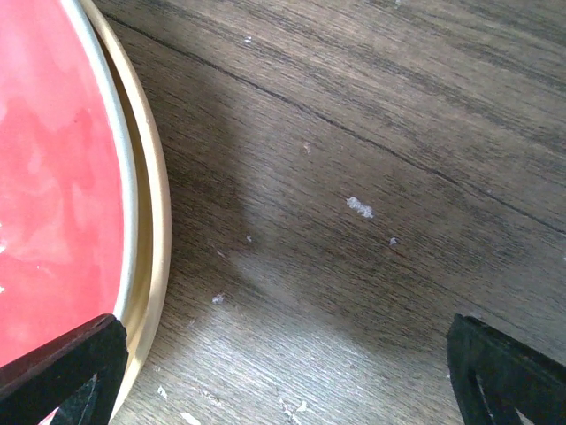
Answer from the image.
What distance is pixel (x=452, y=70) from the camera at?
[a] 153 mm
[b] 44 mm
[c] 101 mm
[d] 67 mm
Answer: c
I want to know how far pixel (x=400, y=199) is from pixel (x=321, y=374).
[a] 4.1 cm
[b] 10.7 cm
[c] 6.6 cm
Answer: c
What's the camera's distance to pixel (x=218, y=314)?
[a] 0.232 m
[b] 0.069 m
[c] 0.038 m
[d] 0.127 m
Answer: d
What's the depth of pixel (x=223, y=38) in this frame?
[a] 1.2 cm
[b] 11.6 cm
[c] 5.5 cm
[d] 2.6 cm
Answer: b
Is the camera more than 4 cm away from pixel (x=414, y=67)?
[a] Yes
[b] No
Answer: a
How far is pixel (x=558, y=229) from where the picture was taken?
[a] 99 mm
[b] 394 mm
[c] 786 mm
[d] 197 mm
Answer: a
